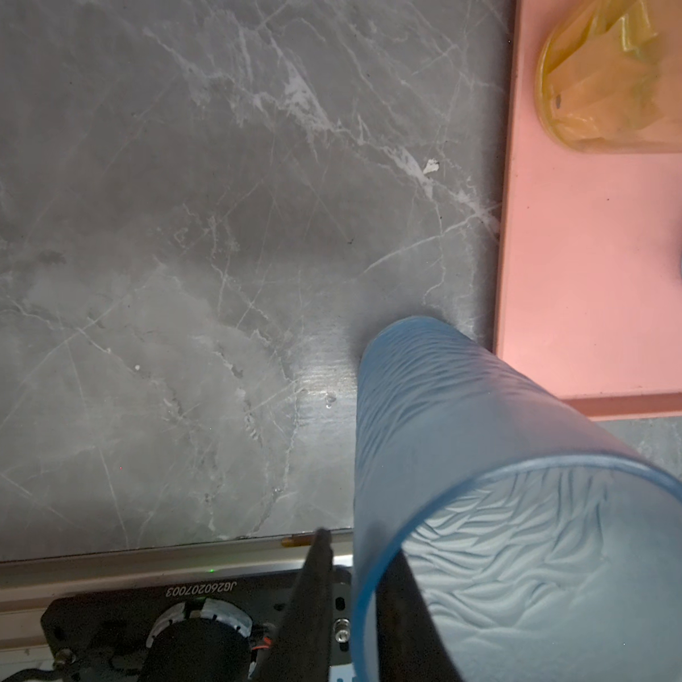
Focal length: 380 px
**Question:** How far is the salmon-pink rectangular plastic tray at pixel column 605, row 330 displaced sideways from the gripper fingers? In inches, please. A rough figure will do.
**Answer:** 5 in to the right

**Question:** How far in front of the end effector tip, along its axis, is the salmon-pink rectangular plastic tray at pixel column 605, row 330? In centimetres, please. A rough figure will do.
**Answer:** 13 cm

